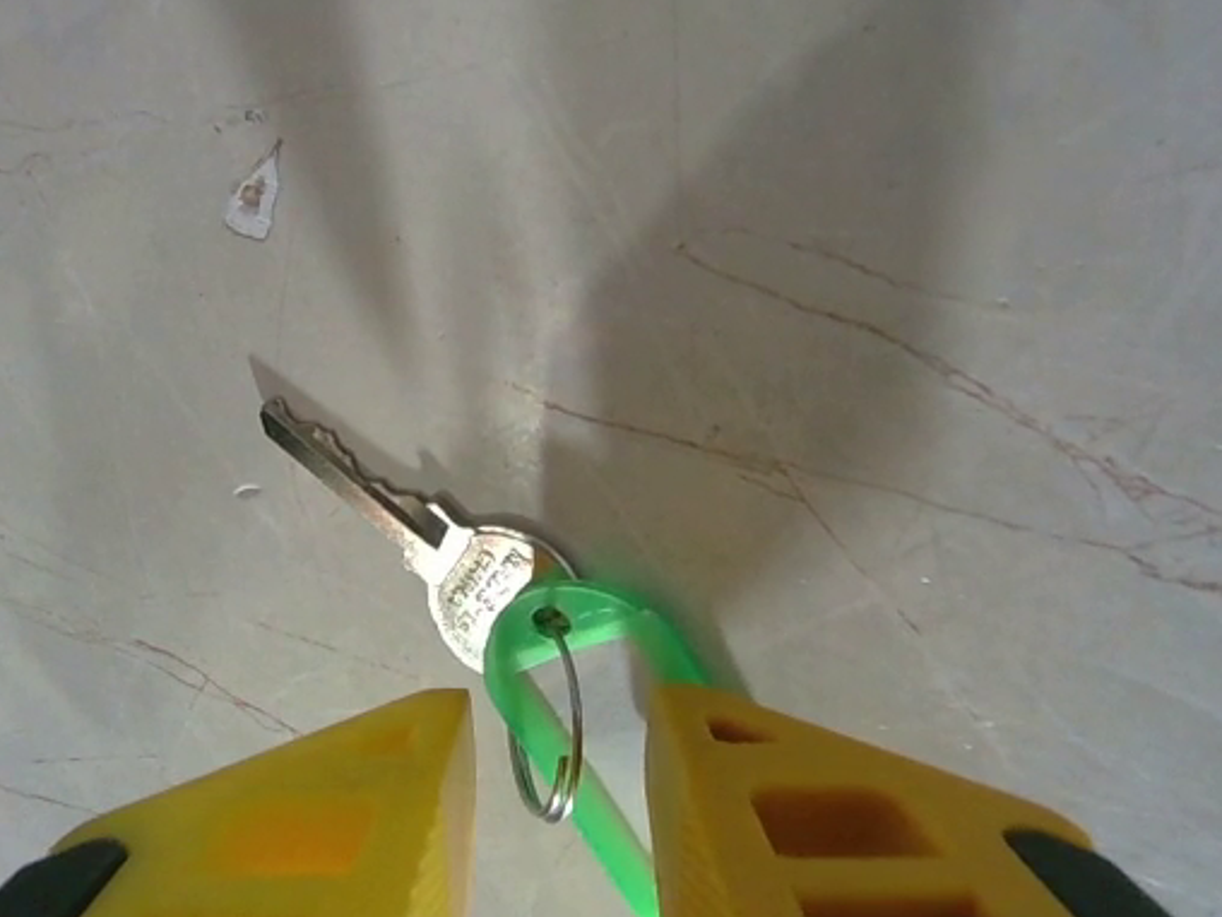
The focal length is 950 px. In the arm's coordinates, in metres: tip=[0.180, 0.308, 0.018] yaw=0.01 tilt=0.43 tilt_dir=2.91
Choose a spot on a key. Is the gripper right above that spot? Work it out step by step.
Key: pixel (417, 525)
Spot straight below the gripper: (587, 691)
Offset right in the image ≈ -0.020 m
Offset up in the image ≈ 0.016 m
Image right, in the arm's axes = (cos(yaw), sin(yaw)) = (cos(0.01), sin(0.01)) = (1.000, 0.010)
Image up, in the arm's axes = (-sin(yaw), cos(yaw)) = (-0.010, 1.000)
Move = offset right × image right + offset up × image up = -0.020 × (1.000, 0.010) + 0.016 × (-0.010, 1.000) = (-0.020, 0.016) m
Target = tip + move = (0.180, 0.308) + (-0.020, 0.016) = (0.160, 0.324) m
Distance to move = √((-0.020)² + 0.016²) = 0.026 m
Lined up (within 0.02 m)? 0.026 ≥ 0.02, so no
